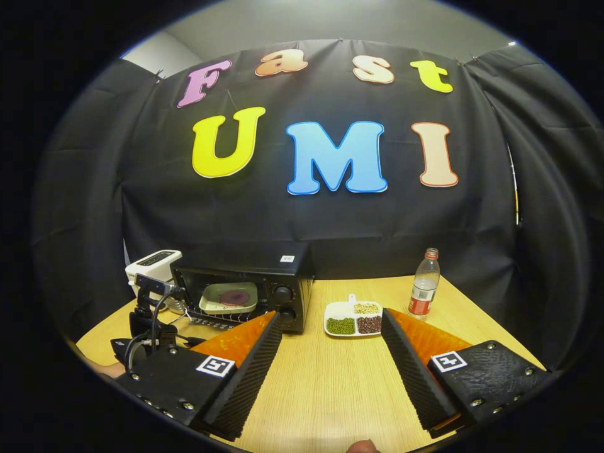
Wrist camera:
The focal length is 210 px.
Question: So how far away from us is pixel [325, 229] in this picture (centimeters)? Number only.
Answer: 68.7

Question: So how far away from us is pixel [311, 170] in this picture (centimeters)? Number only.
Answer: 66.2

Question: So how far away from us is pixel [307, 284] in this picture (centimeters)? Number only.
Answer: 52.2

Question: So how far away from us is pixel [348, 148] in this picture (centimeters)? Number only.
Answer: 63.3

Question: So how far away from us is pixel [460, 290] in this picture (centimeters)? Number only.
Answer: 62.9

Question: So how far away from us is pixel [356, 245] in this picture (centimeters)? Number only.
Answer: 68.0

